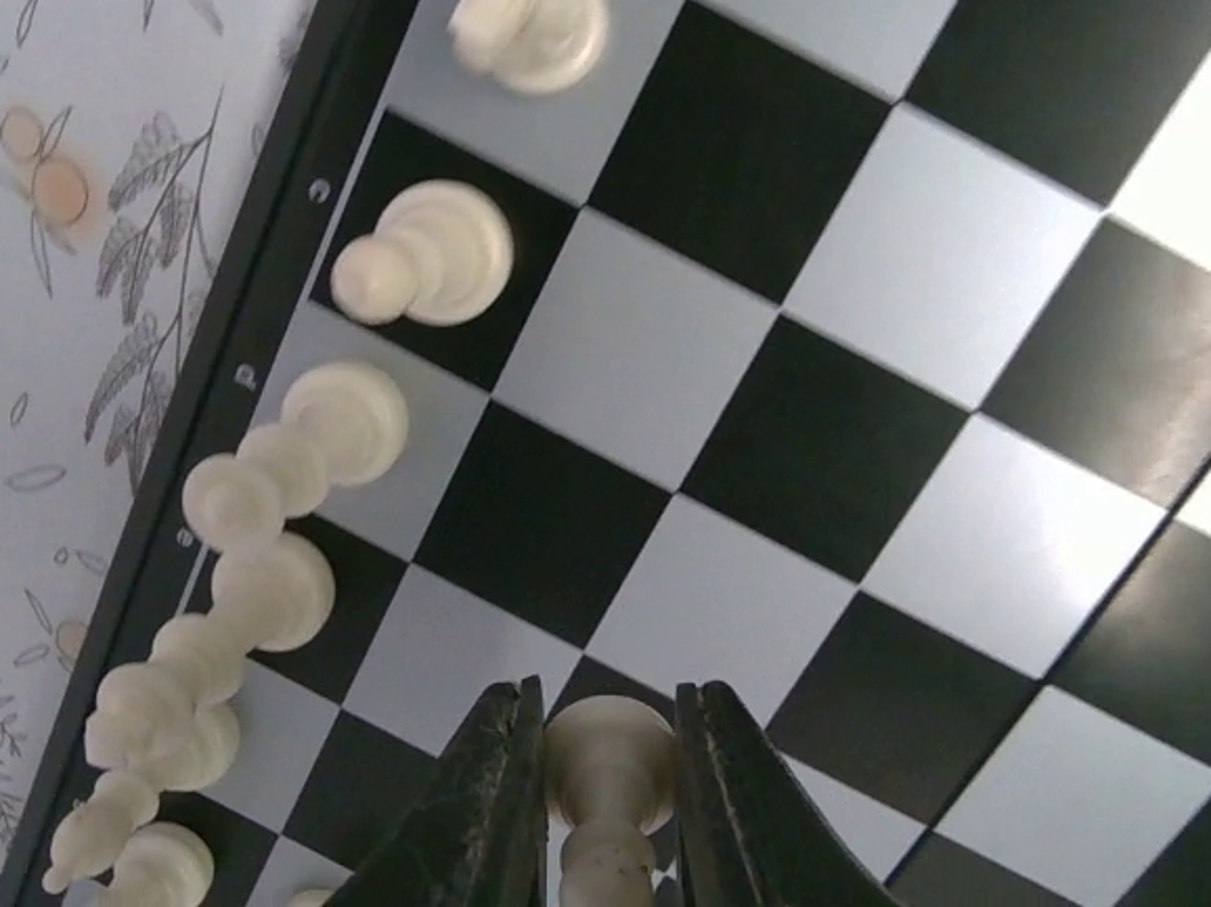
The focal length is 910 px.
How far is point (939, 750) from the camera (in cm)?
14.4
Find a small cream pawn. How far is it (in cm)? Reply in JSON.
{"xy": [275, 581], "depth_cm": 14.0}
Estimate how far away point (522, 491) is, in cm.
14.1
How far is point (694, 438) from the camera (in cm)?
13.6
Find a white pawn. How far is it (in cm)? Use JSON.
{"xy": [428, 267], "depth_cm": 11.1}
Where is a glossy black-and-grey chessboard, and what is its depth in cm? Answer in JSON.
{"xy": [941, 434], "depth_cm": 13.1}
